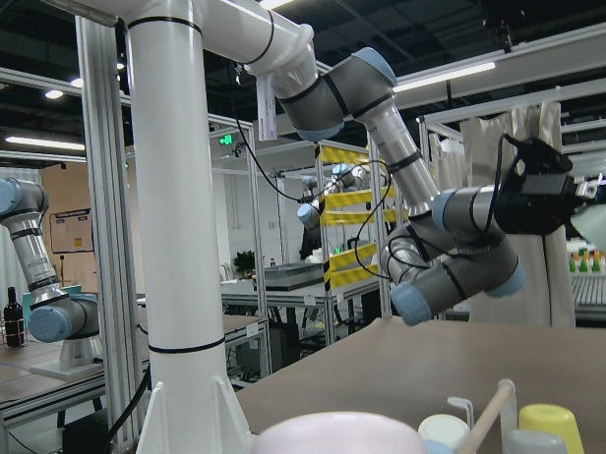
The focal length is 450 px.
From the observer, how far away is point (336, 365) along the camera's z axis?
4.221ft

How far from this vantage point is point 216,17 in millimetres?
780

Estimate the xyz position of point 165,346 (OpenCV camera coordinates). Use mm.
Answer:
(-210, 183, 695)

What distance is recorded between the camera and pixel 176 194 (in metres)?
0.695

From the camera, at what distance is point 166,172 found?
690 mm

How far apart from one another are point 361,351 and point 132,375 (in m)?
0.764

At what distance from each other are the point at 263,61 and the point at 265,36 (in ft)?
0.180

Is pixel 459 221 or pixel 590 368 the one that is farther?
pixel 590 368

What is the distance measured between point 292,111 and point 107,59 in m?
0.410

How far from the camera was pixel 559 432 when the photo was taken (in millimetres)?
498

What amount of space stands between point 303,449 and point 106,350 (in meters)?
0.779

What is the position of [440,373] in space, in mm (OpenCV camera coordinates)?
(346, 371, 1150)

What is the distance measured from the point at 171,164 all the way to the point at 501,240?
568 mm

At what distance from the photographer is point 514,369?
1135mm

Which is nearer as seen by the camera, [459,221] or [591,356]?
[459,221]

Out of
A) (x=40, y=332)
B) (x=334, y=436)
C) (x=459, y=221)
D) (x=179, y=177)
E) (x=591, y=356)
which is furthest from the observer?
(x=40, y=332)

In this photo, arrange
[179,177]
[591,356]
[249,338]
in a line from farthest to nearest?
1. [249,338]
2. [591,356]
3. [179,177]

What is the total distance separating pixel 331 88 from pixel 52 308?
1.038 m

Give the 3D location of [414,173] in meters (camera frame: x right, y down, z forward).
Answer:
(0.256, -0.123, 1.046)

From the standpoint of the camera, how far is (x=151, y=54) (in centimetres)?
69.0

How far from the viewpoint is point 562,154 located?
0.714 m

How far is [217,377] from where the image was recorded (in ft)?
2.353

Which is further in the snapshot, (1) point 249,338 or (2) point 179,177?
(1) point 249,338
